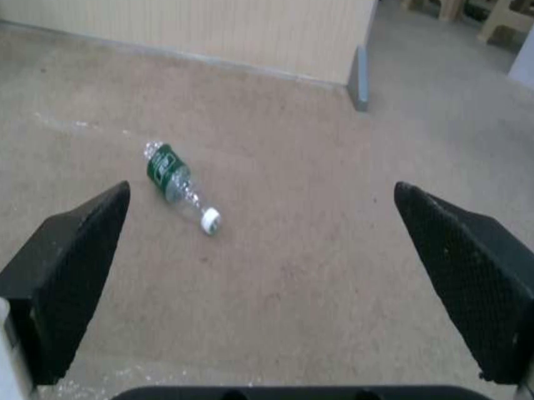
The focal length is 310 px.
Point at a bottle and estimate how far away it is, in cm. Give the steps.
Location: (179, 185)
Edge pixels: (165, 199), (191, 180)
Apparent size = sqrt((191 - 165)**2 + (199 - 180)**2) = 32 px
Physical size ~ 5.1 cm
Depth = focal length * physical size / apparent size = 310 * 5.1 / 32 = 49.4 cm
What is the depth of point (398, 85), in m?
1.151
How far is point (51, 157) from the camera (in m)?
0.576
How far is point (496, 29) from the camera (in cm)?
196.6
